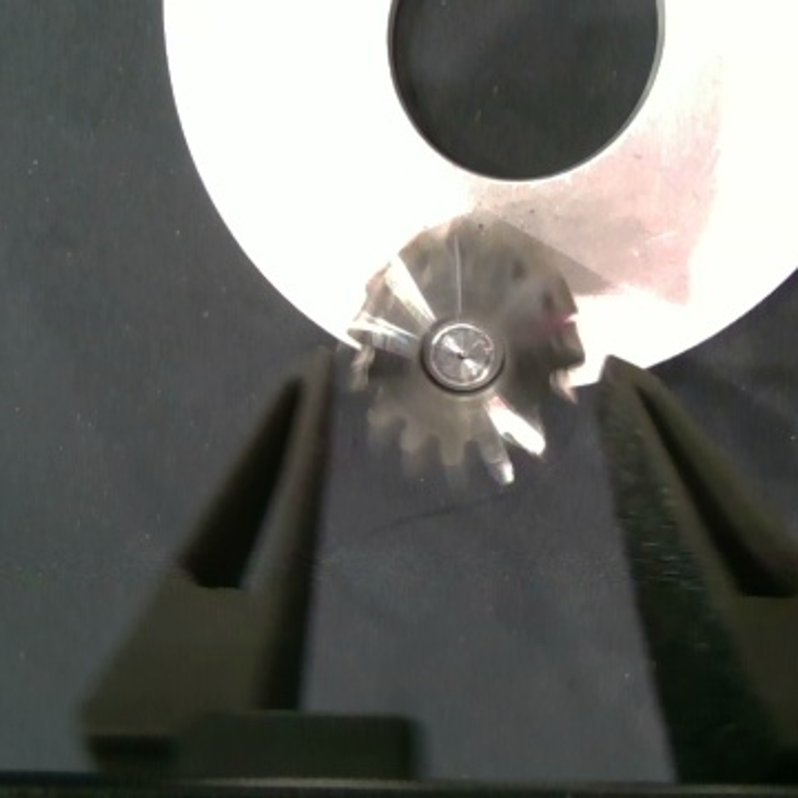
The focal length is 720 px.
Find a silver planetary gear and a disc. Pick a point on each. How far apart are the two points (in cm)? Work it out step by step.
Silver planetary gear: at (464, 322), depth ~ 11.5 cm
Disc: at (697, 209), depth ~ 14.1 cm
Offset across the image ~ 5.4 cm
Depth offset = 14.1 - 11.5 = 2.6 cm
Total distance = sqrt(offset across the image**2 + depth offset**2) = sqrt(5.4**2 + 2.6**2) = 6.0 cm
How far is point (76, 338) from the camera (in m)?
0.17
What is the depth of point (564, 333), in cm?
11.7
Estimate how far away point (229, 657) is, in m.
0.07
